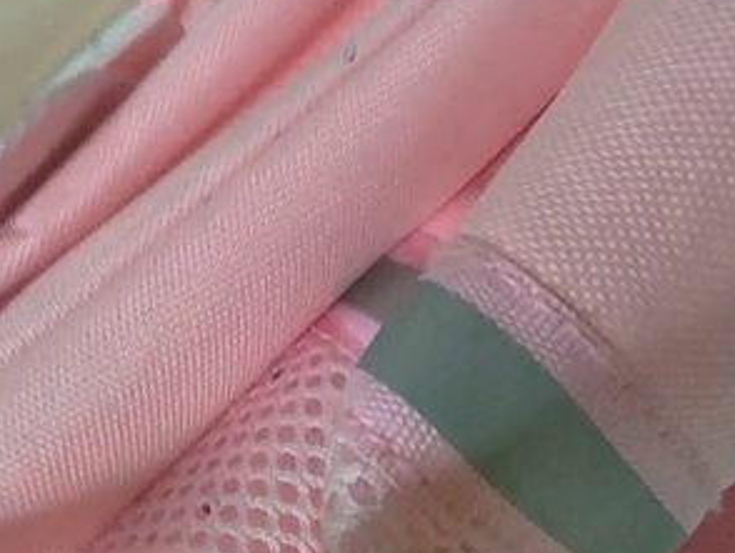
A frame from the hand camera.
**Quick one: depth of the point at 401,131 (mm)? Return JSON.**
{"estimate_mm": 115}

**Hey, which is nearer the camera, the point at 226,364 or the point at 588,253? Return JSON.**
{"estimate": "point at 588,253"}

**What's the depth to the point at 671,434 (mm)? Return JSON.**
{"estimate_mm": 89}

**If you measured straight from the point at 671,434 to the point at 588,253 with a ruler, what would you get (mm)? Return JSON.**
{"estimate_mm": 18}

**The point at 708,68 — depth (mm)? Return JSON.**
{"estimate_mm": 93}

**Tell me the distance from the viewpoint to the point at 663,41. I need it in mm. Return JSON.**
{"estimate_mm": 96}

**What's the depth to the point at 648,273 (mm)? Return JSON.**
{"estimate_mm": 88}

